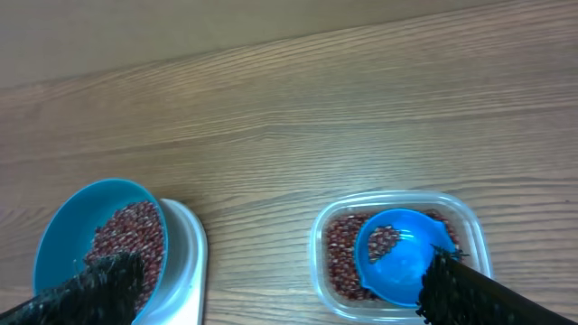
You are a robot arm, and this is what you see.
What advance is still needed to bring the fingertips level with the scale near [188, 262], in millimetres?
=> 196 mm.
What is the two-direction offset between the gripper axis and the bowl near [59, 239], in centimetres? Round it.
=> 27 cm to the left, then 16 cm down.
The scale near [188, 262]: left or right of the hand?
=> Left.
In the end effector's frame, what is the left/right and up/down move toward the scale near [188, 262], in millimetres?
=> 120 mm to the left, then 185 mm down.
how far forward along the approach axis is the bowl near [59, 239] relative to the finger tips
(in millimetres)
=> 202 mm.
